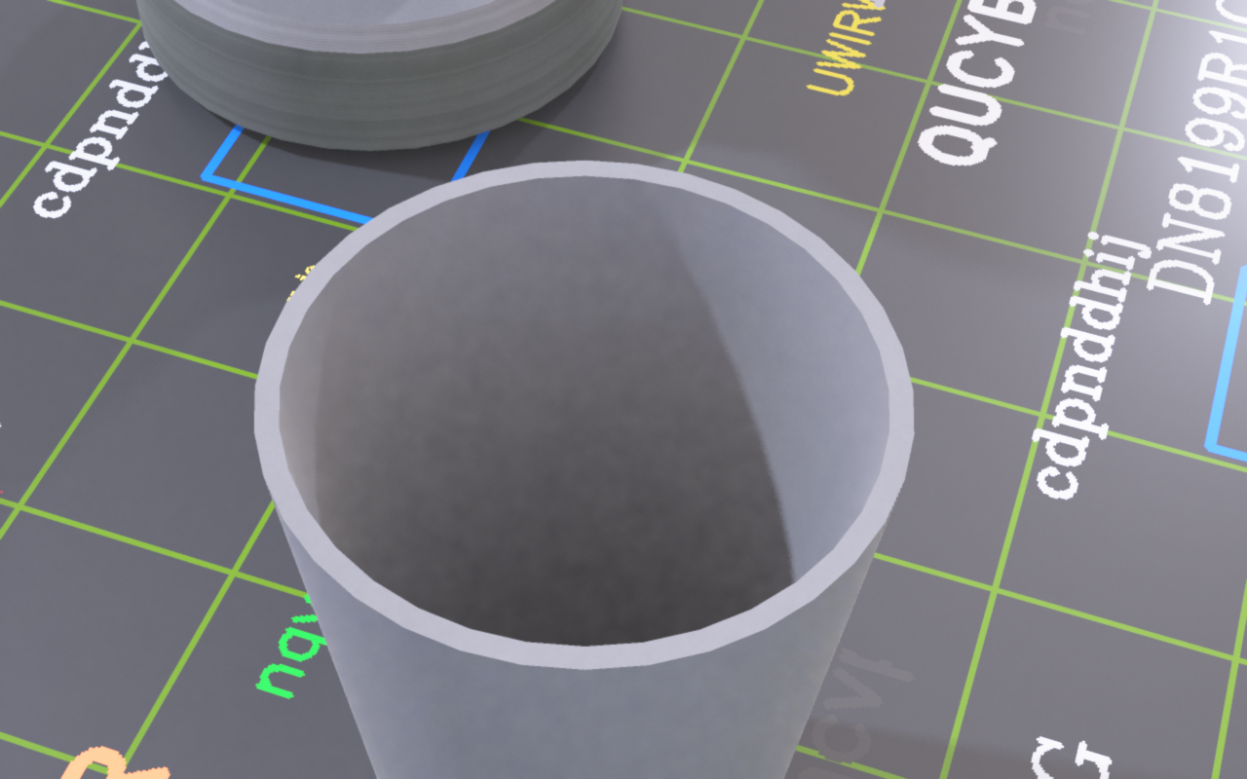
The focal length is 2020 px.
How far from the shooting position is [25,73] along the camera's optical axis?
1.483 ft

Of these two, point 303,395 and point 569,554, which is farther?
point 569,554

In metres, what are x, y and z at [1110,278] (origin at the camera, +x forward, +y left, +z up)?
(0.419, -0.101, 0.023)

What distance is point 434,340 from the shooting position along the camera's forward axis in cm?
28.4

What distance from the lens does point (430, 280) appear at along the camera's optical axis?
27.6 centimetres

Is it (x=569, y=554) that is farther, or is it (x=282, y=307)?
(x=282, y=307)

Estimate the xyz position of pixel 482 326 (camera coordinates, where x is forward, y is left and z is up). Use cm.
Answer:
(28.7, 2.0, 0.9)

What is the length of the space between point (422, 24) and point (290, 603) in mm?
125

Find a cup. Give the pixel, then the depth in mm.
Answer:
(583, 472), 313 mm

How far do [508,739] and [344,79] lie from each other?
0.690ft

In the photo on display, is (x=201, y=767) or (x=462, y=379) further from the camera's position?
(x=201, y=767)

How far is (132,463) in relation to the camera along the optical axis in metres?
0.38

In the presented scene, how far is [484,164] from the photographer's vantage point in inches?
17.19

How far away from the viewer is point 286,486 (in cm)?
23.8

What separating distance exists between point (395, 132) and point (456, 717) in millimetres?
213

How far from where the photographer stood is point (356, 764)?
34.2 cm

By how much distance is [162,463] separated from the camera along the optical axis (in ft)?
1.25

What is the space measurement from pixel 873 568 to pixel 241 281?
0.14 meters
